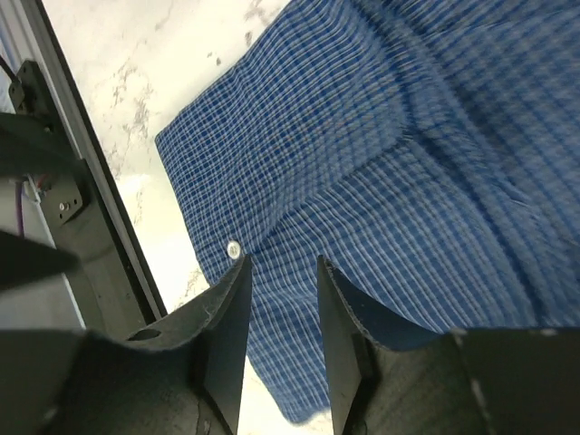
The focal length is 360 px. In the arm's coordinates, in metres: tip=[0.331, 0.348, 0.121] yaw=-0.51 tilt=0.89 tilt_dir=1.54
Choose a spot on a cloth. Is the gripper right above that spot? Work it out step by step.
Cloth: at (395, 140)
Spot straight below the gripper: (346, 240)
Error right in the picture ≈ 0.028 m
Error up in the picture ≈ 0.058 m
Picture right, in the arm's axes = (cos(yaw), sin(yaw)) = (cos(-0.51), sin(-0.51)) = (0.873, -0.488)
Picture up, in the arm's axes = (-sin(yaw), cos(yaw)) = (0.488, 0.873)
Move = error right × picture right + error up × picture up = 0.028 × (0.873, -0.488) + 0.058 × (0.488, 0.873) = (0.053, 0.037) m
Target = tip + move = (0.331, 0.348) + (0.053, 0.037) = (0.384, 0.385) m
Distance to move = √(0.053² + 0.037²) = 0.065 m
Lined up (within 0.02 m)? 0.065 ≥ 0.02, so no
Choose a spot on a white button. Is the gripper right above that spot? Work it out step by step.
White button: at (234, 249)
Spot straight below the gripper: (346, 240)
Error right in the picture ≈ -0.088 m
Error up in the picture ≈ -0.014 m
Picture right, in the arm's axes = (cos(yaw), sin(yaw)) = (cos(-0.51), sin(-0.51)) = (0.873, -0.488)
Picture up, in the arm's axes = (-sin(yaw), cos(yaw)) = (0.488, 0.873)
Move = error right × picture right + error up × picture up = -0.088 × (0.873, -0.488) + (-0.014) × (0.488, 0.873) = (-0.084, 0.031) m
Target = tip + move = (0.331, 0.348) + (-0.084, 0.031) = (0.247, 0.379) m
Distance to move = √((-0.084)² + 0.031²) = 0.090 m
Lined up (within 0.02 m)? 0.090 ≥ 0.02, so no
